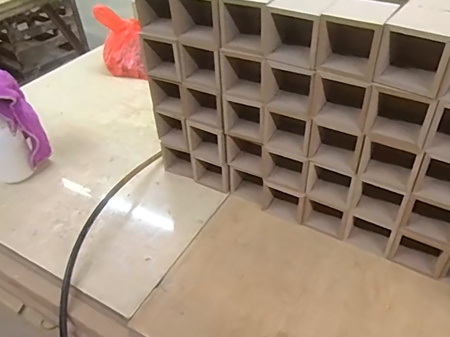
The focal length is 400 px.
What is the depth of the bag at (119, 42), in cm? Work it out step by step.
Edge pixels: (105, 5), (123, 77)
Real span ≈ 17.4 cm
Apparent span = √((123 − 105)² + (77 − 5)²) = 74 px
Depth = focal length × real span ÷ apparent span = 400 × 17.4 ÷ 74 = 94.1 cm
